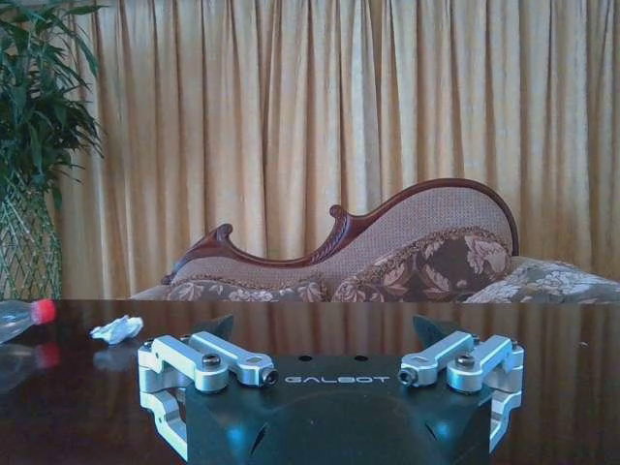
So how far is the bottle at pixel column 19, row 316 from the scrap at pixel column 117, row 330, in meters?
0.14 meters

Give the 3D distance separating the surface at column 374, row 284 and the surface at column 210, row 288. [meters]
0.70 meters

What is the depth value of the bottle at pixel column 19, row 316, in meters?
0.50 meters

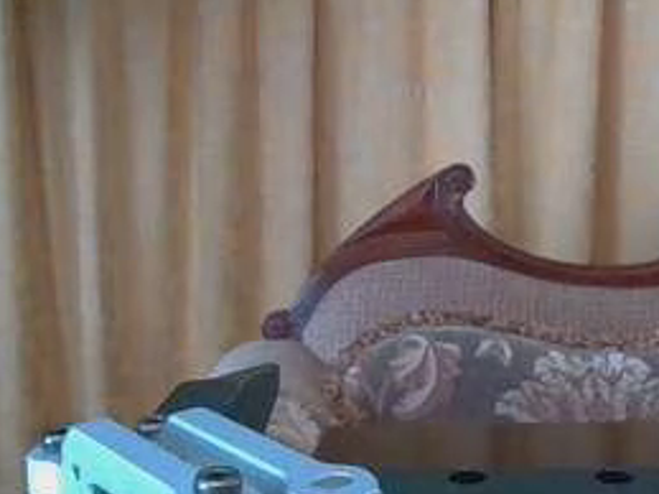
So how far is the surface at column 568, row 225 from the surface at column 125, row 245, in meters?
1.02 meters

Give the 3D distance separating the surface at column 146, row 154 and the surface at column 606, row 1. [meters]
1.12 meters

What is the depth value of the surface at column 146, row 154, in meters?
2.38 meters

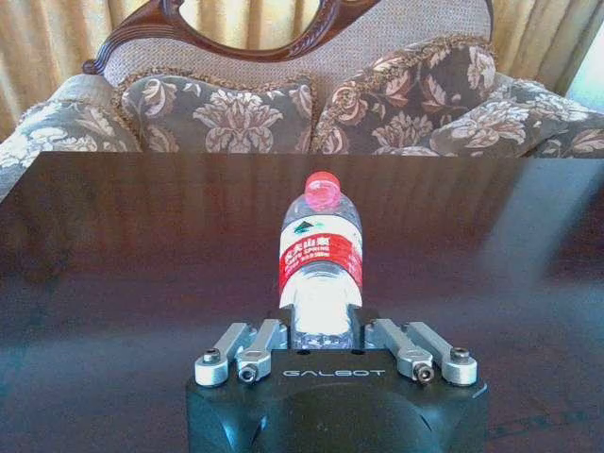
So how far is the surface at column 560, row 309 from the surface at column 215, row 235, in meters?
0.31 meters

Give the 3D distance separating the surface at column 496, row 188 and the surface at column 451, row 131. [meters]
0.97 meters

What is the depth value of the surface at column 215, row 235, in meters?
0.35 meters

